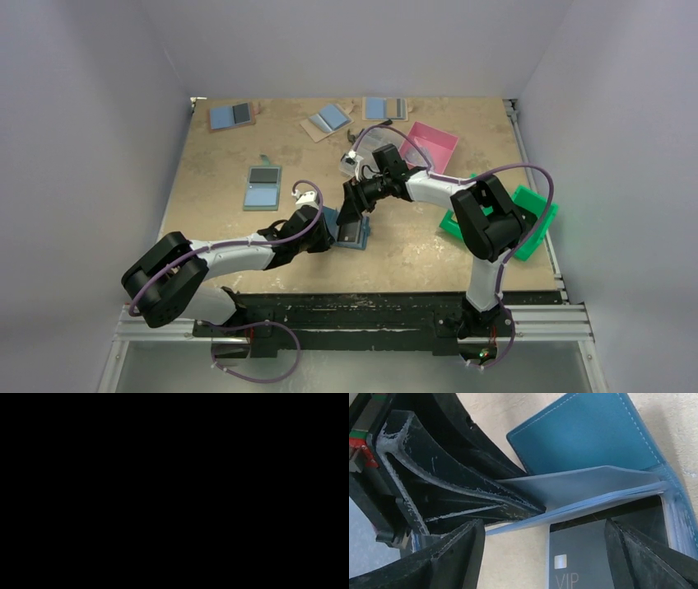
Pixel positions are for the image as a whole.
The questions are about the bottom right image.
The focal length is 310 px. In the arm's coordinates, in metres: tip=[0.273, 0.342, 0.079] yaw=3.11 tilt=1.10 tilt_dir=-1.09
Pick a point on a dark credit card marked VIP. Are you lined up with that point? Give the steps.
Dark credit card marked VIP: pixel (579, 568)
Going straight down, the gripper lands at: (617, 526)
Offset right in the image: about -0.016 m
Offset up in the image: about -0.026 m
Image right, in the arm's axes = (cos(yaw), sin(yaw)) = (cos(3.11), sin(3.11)) = (-1.000, 0.032)
Image up, in the arm's axes = (-sin(yaw), cos(yaw)) = (-0.032, -1.000)
Move = offset right * image right + offset up * image up = -0.016 * (-1.000, 0.032) + (-0.026) * (-0.032, -1.000) = (0.017, 0.025) m
Target = tip + move = (0.273, 0.342) + (0.017, 0.025) = (0.290, 0.367) m
Distance to move = sqrt(0.017^2 + 0.025^2) = 0.030 m
Lined up (within 0.02 m)? 0.030 >= 0.02, so no
